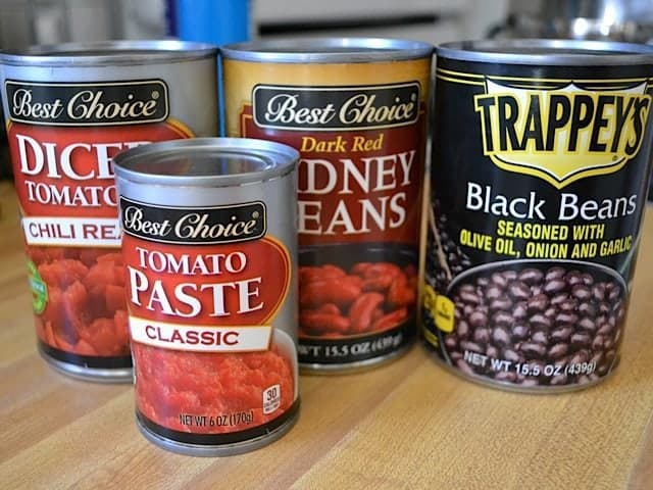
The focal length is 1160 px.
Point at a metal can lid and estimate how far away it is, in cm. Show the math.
Location: (329, 50)
Edges: (220, 52), (433, 50)
Size in pixels = sqrt((433 - 220)^2 + (52 - 50)^2) = 213 px
Physical size: about 7.4 cm
Depth = focal length * physical size / size in pixels = 1160 * 7.4 / 213 = 40.3 cm
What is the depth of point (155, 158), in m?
0.378
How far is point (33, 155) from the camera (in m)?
0.392
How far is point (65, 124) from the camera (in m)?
0.383
